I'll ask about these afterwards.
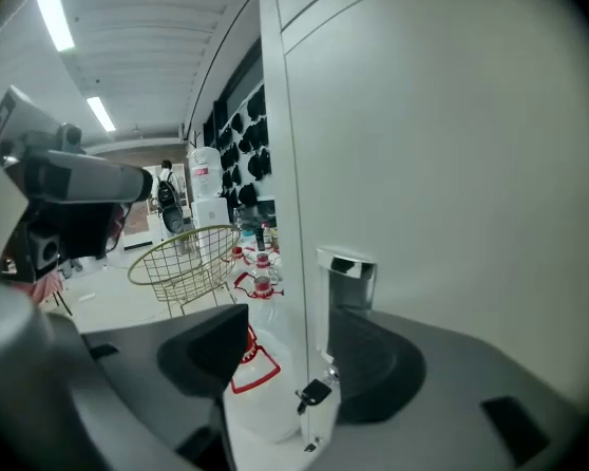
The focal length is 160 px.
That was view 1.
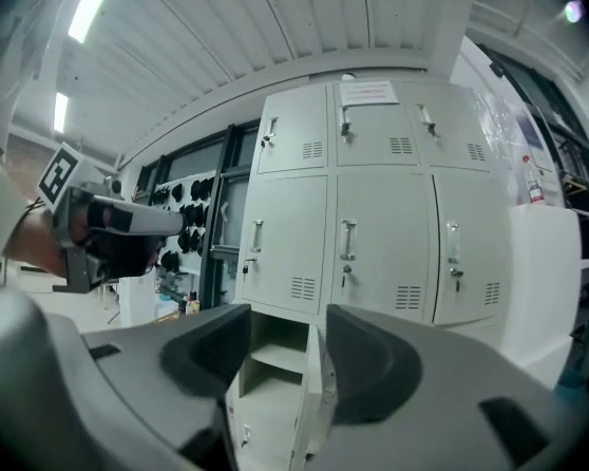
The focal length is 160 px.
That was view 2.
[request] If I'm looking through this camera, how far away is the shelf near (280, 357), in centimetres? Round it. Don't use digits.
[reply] fifty-four centimetres
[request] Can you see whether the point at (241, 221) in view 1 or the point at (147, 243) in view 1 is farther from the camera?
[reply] the point at (147, 243) in view 1
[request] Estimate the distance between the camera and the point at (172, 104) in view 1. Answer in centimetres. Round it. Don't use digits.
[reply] two hundred three centimetres
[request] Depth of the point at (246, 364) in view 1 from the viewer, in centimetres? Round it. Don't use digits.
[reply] thirty centimetres
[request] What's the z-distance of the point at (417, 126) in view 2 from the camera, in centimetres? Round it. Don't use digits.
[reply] forty centimetres
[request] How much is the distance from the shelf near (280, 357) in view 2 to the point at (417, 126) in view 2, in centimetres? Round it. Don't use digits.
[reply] ninety-seven centimetres
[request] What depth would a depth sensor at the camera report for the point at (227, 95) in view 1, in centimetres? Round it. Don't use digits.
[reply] one hundred ninety-three centimetres
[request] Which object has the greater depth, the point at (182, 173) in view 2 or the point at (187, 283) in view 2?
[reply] the point at (182, 173) in view 2
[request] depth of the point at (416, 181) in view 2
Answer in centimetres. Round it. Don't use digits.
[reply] thirty-nine centimetres
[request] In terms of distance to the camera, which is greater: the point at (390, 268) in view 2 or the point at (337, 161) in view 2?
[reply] the point at (337, 161) in view 2
